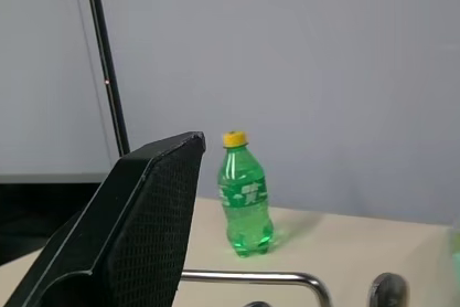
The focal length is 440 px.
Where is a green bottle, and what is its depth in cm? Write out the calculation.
Pixel: (241, 178)
Edges: (233, 131), (253, 253)
Size in the image = sqrt((253 - 233)**2 + (253 - 131)**2) = 124 px
Actual size ~ 16.4 cm
Depth = focal length * actual size / size in the image = 440 * 16.4 / 124 = 58.2 cm
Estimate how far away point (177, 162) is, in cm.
8.3
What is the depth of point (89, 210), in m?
0.065
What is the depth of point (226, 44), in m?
0.846
